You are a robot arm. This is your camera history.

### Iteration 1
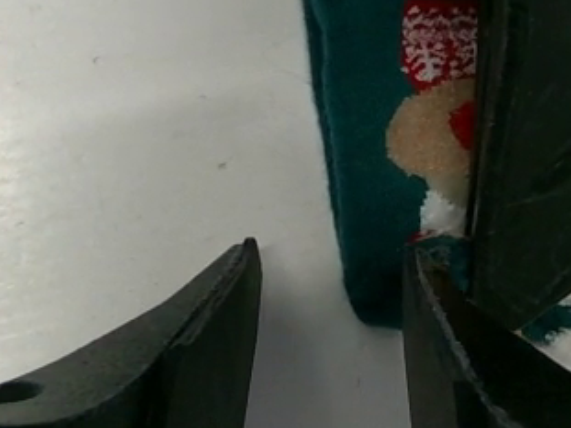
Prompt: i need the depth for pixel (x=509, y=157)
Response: roughly 133 mm


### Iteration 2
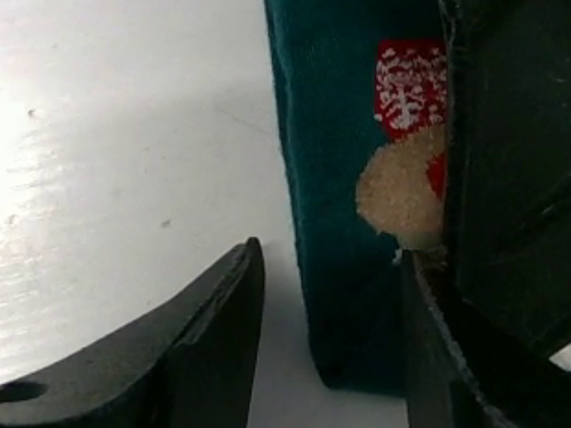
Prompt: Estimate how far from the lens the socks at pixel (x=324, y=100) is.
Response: roughly 157 mm

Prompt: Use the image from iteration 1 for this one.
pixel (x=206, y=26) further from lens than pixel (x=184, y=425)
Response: yes

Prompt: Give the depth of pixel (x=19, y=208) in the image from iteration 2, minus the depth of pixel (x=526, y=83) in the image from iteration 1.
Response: 22 mm

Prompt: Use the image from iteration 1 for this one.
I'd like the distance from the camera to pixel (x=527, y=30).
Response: roughly 120 mm

